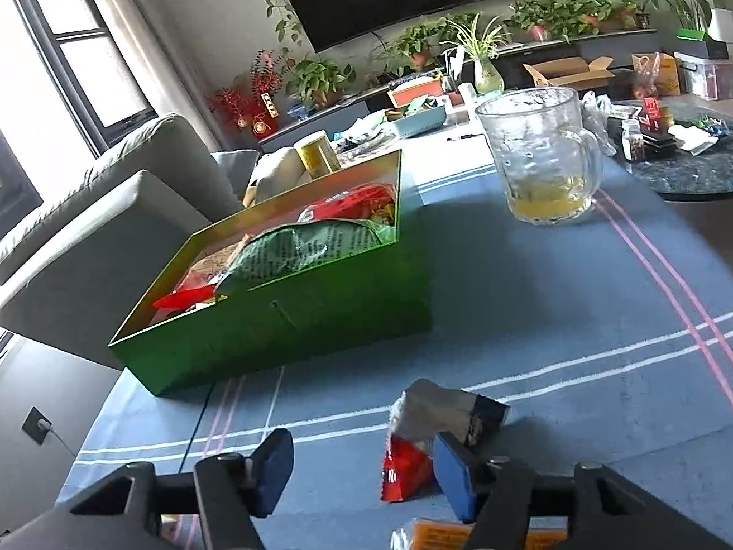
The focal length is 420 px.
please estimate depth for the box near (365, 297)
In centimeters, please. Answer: 26.2
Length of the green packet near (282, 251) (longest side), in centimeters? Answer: 10.5
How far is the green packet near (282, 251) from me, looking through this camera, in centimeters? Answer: 27.6
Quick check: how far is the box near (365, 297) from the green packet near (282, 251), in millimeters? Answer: 67
